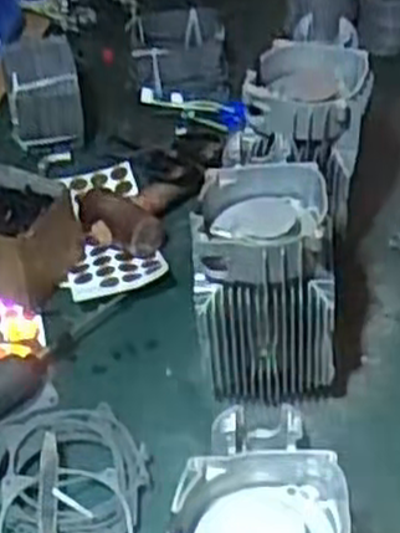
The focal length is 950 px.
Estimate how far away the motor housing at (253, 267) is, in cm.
87.9
